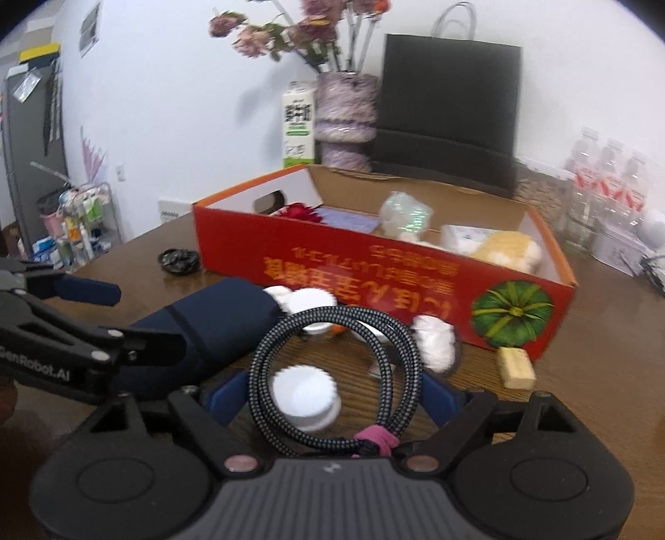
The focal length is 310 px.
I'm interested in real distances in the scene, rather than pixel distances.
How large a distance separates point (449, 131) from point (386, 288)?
40.0cm

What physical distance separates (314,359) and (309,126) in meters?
0.566

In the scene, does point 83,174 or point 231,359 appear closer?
point 231,359

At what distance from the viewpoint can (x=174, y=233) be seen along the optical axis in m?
0.401

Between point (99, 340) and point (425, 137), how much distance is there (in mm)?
553

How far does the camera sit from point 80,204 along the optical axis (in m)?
1.129

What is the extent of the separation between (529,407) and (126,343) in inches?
6.23

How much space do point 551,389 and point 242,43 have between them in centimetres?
67.5

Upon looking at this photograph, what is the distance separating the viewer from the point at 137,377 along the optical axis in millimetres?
148

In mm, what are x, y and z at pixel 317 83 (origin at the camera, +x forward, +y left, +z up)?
(517, 32, 440)

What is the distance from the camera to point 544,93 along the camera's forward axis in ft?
1.291

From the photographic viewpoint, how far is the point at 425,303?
0.713ft

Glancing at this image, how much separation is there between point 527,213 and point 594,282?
0.149 m

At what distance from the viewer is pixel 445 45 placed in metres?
0.371

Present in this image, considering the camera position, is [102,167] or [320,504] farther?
[102,167]

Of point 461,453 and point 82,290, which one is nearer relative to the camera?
point 461,453

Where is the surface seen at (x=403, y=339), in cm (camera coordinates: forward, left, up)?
(13.5, -3.1, -1.8)

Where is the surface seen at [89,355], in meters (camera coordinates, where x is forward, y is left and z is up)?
(0.081, 0.084, -0.019)

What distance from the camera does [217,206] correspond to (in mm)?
292

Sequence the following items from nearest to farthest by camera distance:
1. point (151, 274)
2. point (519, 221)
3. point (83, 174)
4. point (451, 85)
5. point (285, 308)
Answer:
1. point (285, 308)
2. point (151, 274)
3. point (519, 221)
4. point (451, 85)
5. point (83, 174)

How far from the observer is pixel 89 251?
51.55 inches

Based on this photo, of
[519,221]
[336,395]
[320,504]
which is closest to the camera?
[320,504]

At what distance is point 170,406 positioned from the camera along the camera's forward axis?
79mm
